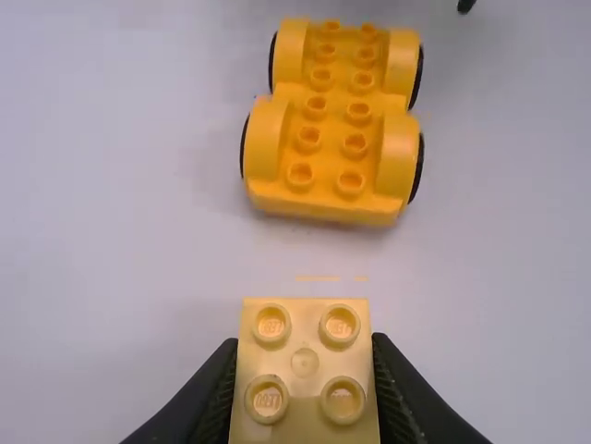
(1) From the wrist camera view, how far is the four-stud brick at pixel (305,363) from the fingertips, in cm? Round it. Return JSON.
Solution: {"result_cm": 1}
